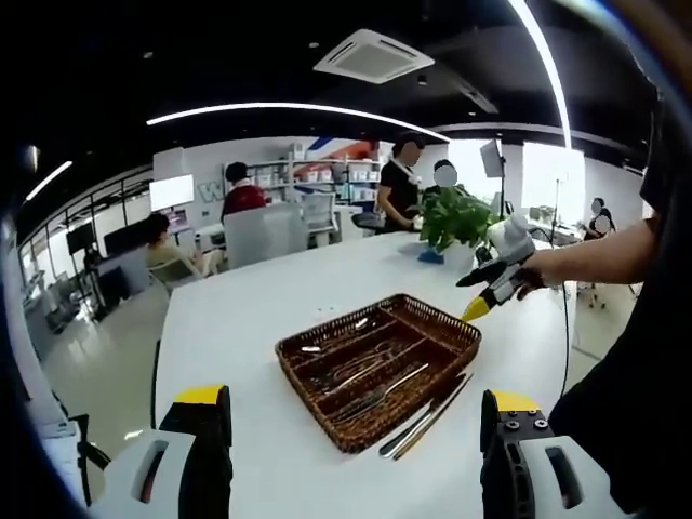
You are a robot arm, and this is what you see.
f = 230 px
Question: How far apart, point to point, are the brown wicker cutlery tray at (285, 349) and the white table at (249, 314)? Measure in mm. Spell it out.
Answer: two hundred fifty-six millimetres

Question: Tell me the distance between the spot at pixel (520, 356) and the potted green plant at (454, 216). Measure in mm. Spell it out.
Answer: five hundred fifty-two millimetres

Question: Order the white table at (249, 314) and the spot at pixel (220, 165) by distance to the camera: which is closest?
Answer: the white table at (249, 314)

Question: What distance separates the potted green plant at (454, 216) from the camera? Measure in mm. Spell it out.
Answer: seven hundred sixty-eight millimetres

